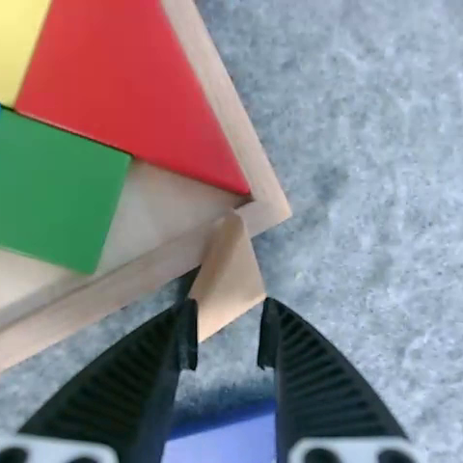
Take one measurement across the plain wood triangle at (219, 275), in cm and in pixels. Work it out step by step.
Real size ~ 2.0 cm
Edges: (194, 283), (257, 264)
Size in the image = sqrt((257 - 194)**2 + (283 - 264)**2) = 66 px
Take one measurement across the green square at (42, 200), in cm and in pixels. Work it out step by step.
Real size ~ 3.4 cm
Edges: (25, 253), (66, 132)
Size in the image = sqrt((66 - 25)**2 + (253 - 132)**2) = 128 px
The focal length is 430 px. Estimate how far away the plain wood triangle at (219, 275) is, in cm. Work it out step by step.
Distance from the camera = focal length * real size / size in the image = 430 * 2.0 / 66 = 13.0 cm
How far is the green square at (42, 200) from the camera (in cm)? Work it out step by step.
Distance from the camera = focal length * real size / size in the image = 430 * 3.4 / 128 = 11.4 cm
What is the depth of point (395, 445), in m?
0.075
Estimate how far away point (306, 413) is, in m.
0.084
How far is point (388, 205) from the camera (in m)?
0.154
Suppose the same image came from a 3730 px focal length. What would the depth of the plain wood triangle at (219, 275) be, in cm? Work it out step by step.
Distance from the camera = focal length * real size / size in the image = 3730 * 2.0 / 66 = 113.0 cm
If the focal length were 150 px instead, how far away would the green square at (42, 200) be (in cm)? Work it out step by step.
Distance from the camera = focal length * real size / size in the image = 150 * 3.4 / 128 = 4.0 cm
